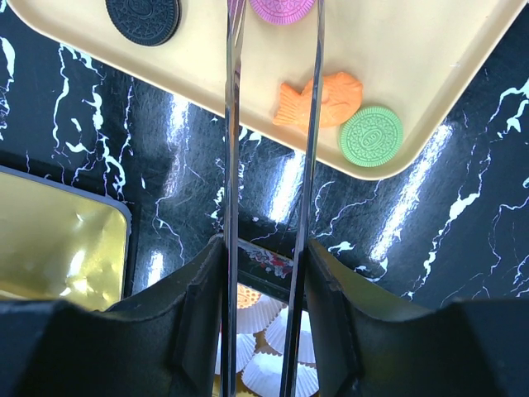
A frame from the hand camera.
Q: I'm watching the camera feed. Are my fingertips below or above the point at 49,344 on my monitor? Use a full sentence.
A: In the picture, the fingertips are above the point at 49,344.
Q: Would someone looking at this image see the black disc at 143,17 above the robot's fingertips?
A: Yes.
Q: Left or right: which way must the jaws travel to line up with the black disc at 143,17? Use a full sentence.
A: With respect to the fingers, the black disc at 143,17 is located on the left.
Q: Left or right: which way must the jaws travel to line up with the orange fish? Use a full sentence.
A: With respect to the fingers, the orange fish is located on the right.
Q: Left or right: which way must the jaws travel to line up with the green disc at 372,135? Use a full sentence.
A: With respect to the fingers, the green disc at 372,135 is located on the right.
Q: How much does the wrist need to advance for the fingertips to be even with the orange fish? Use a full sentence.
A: The along-axis distance from the fingertips to the orange fish works out to 110 millimetres.
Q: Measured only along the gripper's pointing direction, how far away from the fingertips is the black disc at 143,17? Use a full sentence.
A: The approach-axis offset between the TCP and the black disc at 143,17 is 146 millimetres.
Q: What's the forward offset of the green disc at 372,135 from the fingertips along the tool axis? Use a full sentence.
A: The along-axis distance from the fingertips to the green disc at 372,135 works out to 104 millimetres.
